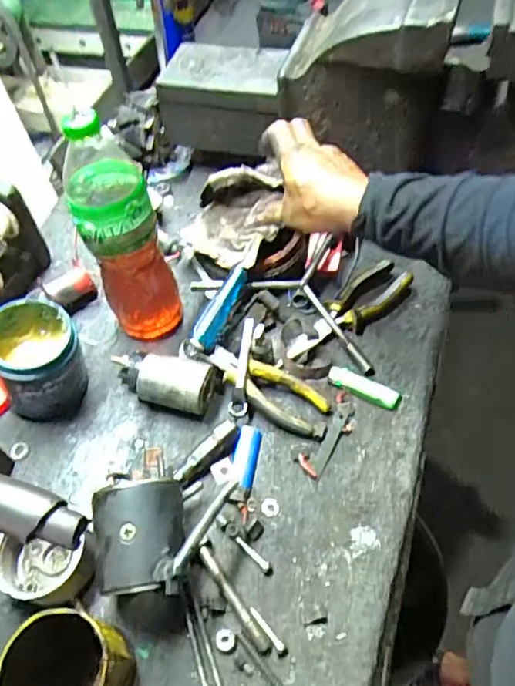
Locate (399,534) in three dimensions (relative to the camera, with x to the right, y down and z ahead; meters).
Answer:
(0.135, 0.182, 0.522)

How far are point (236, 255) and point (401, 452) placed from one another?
279 millimetres

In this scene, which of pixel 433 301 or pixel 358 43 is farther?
pixel 433 301

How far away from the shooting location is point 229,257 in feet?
2.040

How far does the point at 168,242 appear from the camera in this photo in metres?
0.698

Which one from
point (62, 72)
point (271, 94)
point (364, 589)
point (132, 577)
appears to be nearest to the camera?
point (132, 577)

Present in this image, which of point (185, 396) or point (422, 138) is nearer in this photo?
point (185, 396)

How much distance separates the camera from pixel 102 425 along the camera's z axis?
23.36 inches

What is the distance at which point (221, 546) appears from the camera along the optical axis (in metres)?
0.528

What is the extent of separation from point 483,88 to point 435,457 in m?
0.917

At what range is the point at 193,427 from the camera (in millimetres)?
594

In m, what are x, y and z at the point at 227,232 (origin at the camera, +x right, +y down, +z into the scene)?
(-0.034, -0.128, 0.637)

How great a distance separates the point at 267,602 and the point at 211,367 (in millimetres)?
234

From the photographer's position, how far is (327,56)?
23.73 inches

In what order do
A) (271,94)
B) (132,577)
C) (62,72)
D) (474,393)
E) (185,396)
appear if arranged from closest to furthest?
(132,577) < (185,396) < (271,94) < (62,72) < (474,393)

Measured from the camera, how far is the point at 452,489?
1324 millimetres

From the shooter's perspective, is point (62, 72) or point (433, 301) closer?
point (433, 301)

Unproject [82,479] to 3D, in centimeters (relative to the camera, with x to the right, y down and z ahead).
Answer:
(-17.9, 13.9, 55.9)

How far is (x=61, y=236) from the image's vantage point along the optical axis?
27.96 inches

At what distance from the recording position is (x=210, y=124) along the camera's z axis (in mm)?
705

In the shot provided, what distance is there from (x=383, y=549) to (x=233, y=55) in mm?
584

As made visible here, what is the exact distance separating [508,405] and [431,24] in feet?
3.260

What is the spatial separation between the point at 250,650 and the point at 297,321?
1.098 feet
